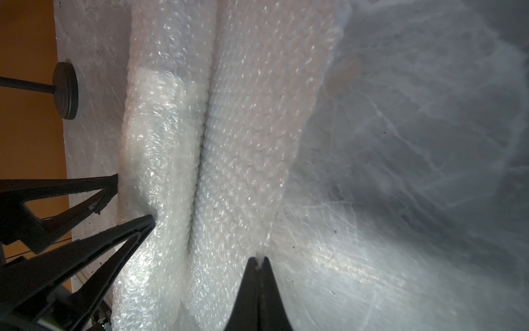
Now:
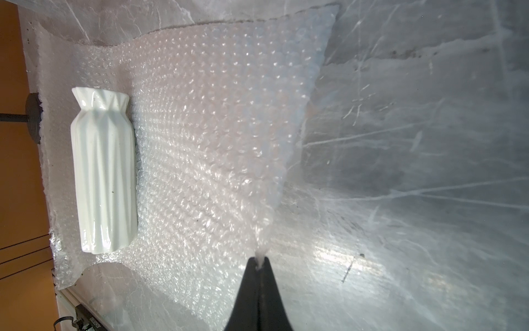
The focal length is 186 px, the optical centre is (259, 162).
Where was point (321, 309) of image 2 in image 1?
out of view
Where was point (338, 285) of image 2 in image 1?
out of view
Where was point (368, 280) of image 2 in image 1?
out of view
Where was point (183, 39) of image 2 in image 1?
out of view
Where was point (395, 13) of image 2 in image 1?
out of view
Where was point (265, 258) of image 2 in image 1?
on the gripper
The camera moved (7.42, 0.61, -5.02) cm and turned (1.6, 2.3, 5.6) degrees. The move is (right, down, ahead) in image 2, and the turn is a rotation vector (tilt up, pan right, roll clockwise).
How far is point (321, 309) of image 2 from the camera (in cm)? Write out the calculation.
Match in image 1: out of view, so can't triangulate
Estimated depth ≈ 14.3 cm
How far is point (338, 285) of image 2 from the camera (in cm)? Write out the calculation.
Match in image 1: out of view, so can't triangulate
Estimated depth ≈ 13.5 cm
